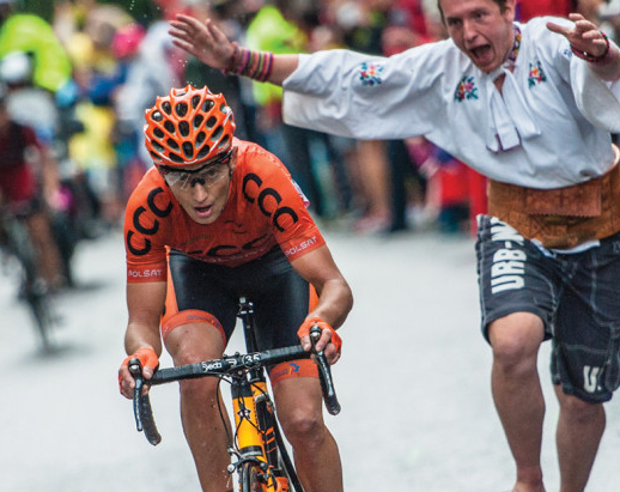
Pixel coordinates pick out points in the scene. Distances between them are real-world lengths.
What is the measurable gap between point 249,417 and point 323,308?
421 mm

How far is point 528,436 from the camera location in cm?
1350

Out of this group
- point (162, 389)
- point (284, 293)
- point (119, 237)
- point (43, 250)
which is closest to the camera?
point (284, 293)

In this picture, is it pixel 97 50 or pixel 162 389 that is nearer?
pixel 162 389

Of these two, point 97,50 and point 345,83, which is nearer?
point 345,83

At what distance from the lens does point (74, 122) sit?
1626 inches

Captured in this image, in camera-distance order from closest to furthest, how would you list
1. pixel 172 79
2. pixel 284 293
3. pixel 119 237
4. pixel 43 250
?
pixel 284 293
pixel 43 250
pixel 172 79
pixel 119 237

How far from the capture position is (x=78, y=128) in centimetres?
4151

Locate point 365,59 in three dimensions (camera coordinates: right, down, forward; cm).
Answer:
(21, -70, 1387)

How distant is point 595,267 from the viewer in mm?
13647

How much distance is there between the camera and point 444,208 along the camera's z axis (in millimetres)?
35017

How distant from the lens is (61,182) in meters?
41.2

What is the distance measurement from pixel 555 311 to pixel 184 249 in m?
1.80

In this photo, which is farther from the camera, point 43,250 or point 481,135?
point 43,250

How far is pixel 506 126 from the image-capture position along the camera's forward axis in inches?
524

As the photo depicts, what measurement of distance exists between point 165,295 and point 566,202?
173 centimetres

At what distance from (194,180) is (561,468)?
3004 millimetres

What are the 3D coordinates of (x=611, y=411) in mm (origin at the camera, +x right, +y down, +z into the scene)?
(1590, 872, 19403)

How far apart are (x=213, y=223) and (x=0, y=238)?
70.7 ft

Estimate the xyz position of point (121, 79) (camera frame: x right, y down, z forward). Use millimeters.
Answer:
(-2580, -2276, 50311)

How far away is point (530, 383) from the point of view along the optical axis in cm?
1331

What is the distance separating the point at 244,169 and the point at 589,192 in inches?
68.7

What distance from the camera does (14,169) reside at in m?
33.8
